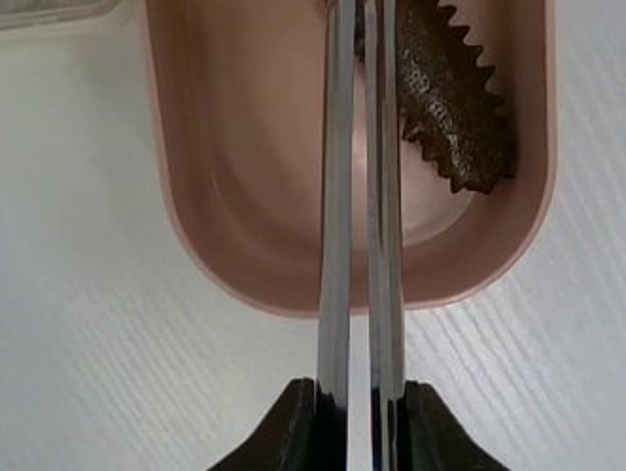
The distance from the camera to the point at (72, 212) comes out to 9.2 inches.
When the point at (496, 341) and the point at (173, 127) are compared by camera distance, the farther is the point at (496, 341).
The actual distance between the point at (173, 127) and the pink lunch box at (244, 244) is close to 1.7 inches.
